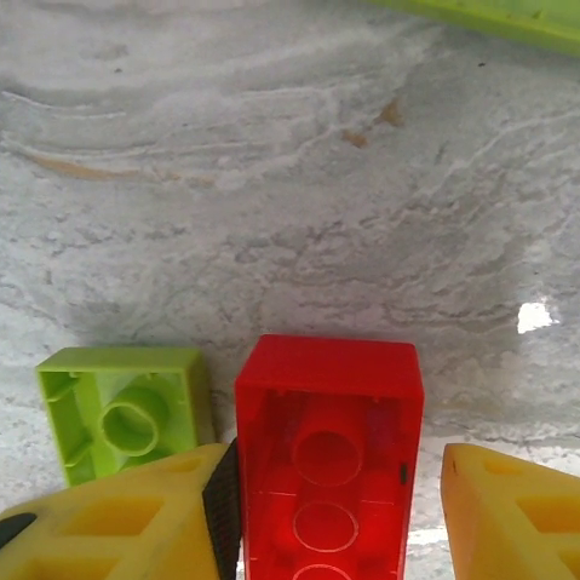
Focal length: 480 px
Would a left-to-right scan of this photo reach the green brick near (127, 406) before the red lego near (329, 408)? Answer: Yes.
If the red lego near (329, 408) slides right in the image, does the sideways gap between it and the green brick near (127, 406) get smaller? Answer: No.
